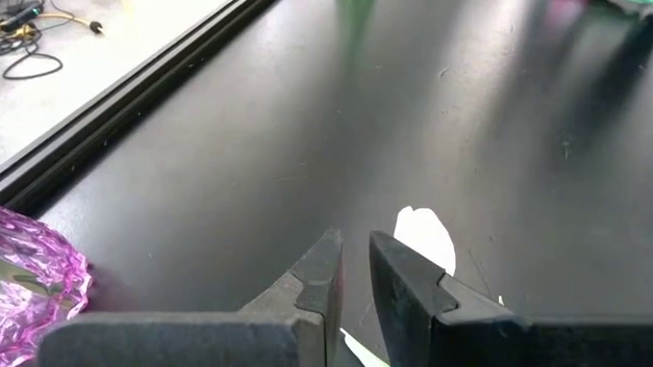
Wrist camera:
**What depth does the camera see the metal rail @ (115, 99) at?**
The camera is 25.2 centimeters from the metal rail @ (115, 99).

**Estimate the distance from the camera to the surface at (126, 184).**
It's 22.6 centimeters away.

**Estimate depth: the surface at (268, 50).**
Approximately 33.1 centimeters.

**What's the depth of the surface at (118, 298) in this frame?**
Around 17.7 centimeters.

**Compute the depth of the surface at (30, 206) in camera coordinates.**
About 21.0 centimeters from the camera.

**what is distance of the surface at (198, 43) to the camera**
Its depth is about 31.8 centimeters.

**Estimate how far from the lens the surface at (591, 310) is.**
I'd say 17.4 centimeters.

**If you stretched a string from the surface at (223, 208) straight to the metal rail @ (115, 99), how long would it be?**
Around 12.9 centimeters, point to point.

